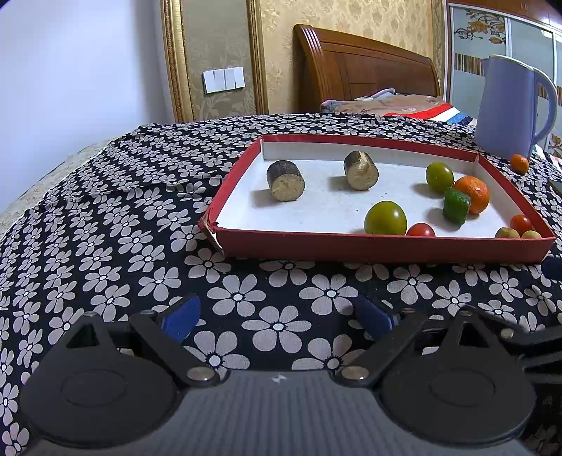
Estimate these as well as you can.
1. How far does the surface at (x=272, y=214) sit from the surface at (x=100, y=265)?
Just about 17.0cm.
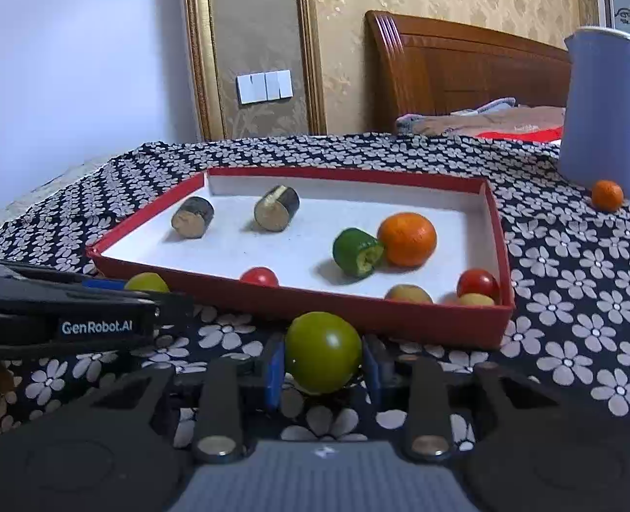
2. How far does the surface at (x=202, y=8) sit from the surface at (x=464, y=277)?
Just about 105.6cm.
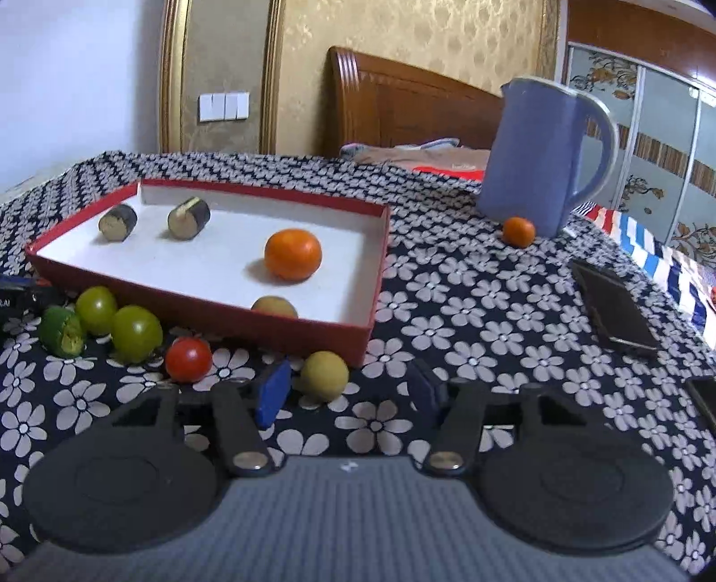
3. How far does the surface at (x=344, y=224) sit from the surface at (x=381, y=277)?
Just about 14.2cm.
